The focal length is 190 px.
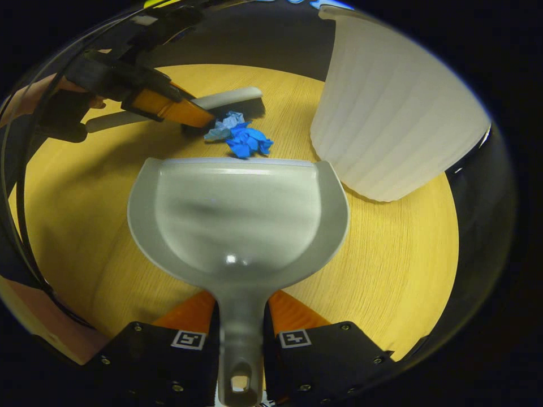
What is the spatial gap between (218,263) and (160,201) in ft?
0.30

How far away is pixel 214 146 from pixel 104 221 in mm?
181

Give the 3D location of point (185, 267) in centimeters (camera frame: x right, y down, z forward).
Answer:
(-6.9, 6.1, 13.0)

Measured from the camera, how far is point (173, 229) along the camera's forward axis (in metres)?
0.15

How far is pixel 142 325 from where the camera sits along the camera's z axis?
0.173ft

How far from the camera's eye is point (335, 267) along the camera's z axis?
0.591 feet

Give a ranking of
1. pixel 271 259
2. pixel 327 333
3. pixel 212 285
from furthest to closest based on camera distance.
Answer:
pixel 271 259, pixel 212 285, pixel 327 333

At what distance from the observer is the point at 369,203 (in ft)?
0.75

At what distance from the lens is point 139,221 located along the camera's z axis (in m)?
0.12

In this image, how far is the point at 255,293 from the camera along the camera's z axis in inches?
4.46

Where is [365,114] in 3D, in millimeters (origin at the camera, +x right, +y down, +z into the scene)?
(92, -92, 132)

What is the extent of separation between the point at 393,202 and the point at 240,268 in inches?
9.89

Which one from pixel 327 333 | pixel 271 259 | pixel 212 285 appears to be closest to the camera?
pixel 327 333

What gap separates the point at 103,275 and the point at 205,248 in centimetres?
13.6

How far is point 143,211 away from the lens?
13.4cm

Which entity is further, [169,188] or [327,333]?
[169,188]

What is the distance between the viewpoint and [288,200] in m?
0.18

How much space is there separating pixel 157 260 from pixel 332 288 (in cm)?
17.4

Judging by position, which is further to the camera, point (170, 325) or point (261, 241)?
point (261, 241)

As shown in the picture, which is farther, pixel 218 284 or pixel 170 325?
pixel 218 284

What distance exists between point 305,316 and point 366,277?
0.13 m

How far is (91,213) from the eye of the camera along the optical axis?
144mm

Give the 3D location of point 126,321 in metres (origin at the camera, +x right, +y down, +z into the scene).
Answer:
(-0.146, 0.146, 0.104)
